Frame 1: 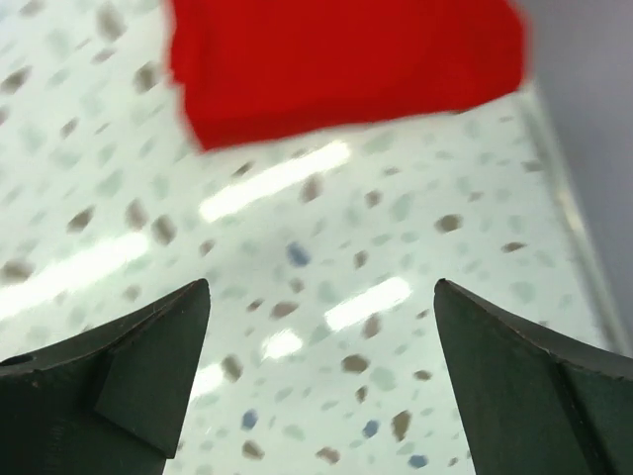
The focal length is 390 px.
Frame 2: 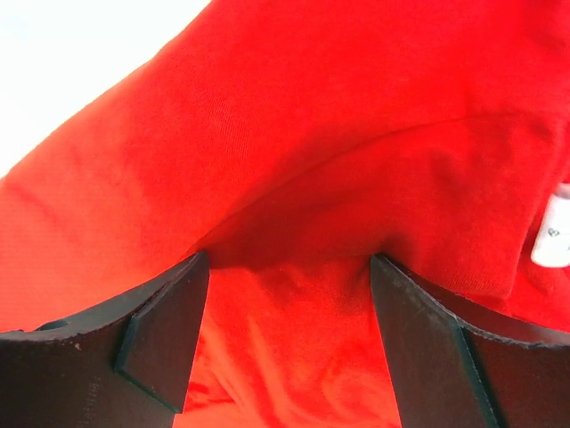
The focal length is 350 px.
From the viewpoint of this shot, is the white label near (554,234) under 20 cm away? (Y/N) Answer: Y
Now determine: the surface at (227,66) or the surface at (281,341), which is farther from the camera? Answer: The surface at (281,341)
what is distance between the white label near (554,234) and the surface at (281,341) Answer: 11.3 cm
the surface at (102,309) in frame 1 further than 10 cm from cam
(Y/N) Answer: Y
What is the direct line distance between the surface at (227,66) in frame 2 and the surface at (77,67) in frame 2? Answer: 6.0 cm
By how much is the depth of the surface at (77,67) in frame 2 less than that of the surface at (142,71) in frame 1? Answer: 15.3 cm
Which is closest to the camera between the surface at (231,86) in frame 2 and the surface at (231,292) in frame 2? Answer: The surface at (231,86) in frame 2
